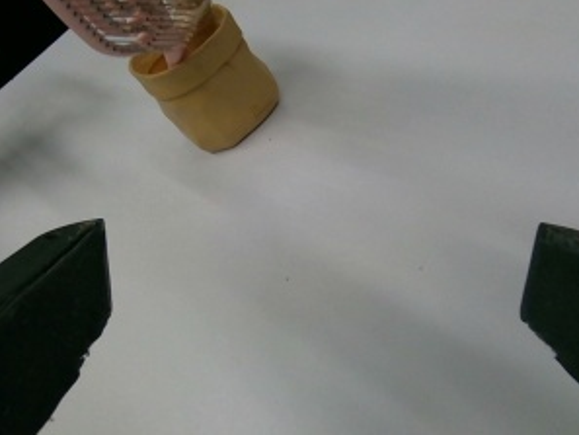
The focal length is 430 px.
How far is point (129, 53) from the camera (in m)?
0.215
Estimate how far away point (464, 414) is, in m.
0.167
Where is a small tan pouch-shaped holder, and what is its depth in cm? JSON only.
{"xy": [213, 92], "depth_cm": 27.9}
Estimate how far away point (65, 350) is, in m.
0.072
